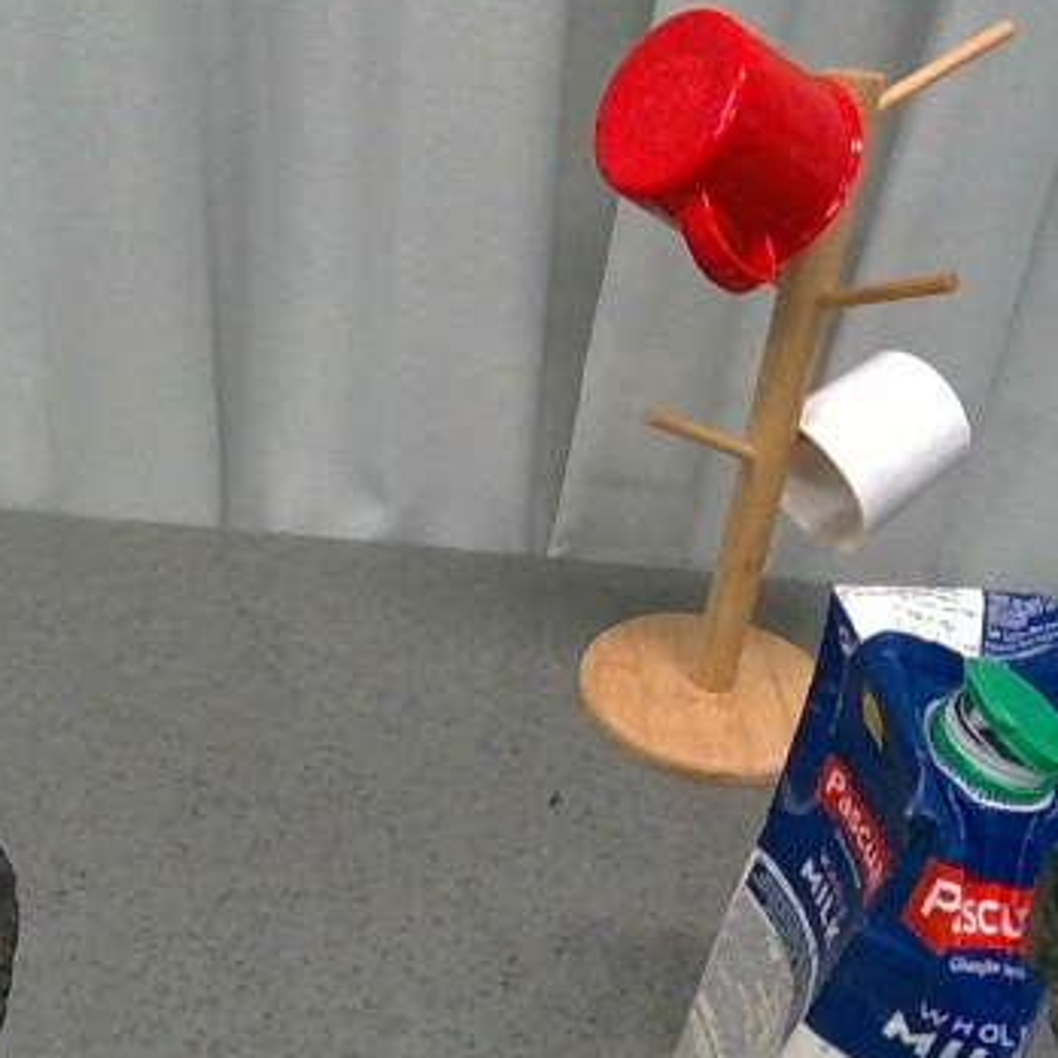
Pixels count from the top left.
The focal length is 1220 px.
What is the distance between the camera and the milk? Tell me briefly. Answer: Along the camera's viewing axis, the milk is 27.6 cm out.
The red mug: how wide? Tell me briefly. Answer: A gripper closing on the red mug needs an opening of about 9.4 cm.
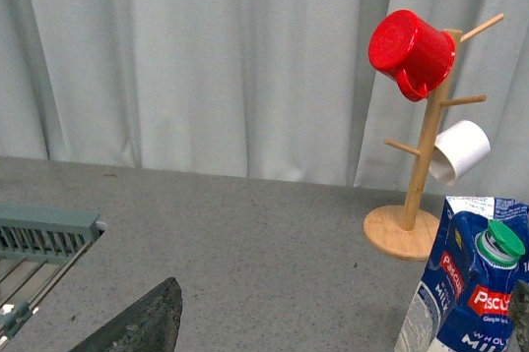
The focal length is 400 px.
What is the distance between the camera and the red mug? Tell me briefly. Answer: Along the camera's viewing axis, the red mug is 40.0 cm out.
